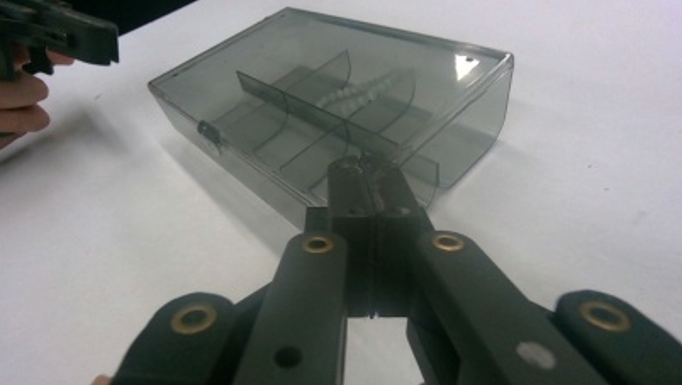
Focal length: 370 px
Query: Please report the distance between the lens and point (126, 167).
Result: 262 mm
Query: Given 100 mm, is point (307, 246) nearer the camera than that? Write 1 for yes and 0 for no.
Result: 1
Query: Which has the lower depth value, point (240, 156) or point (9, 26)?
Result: Point (240, 156)
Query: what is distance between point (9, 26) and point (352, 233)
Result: 260 mm
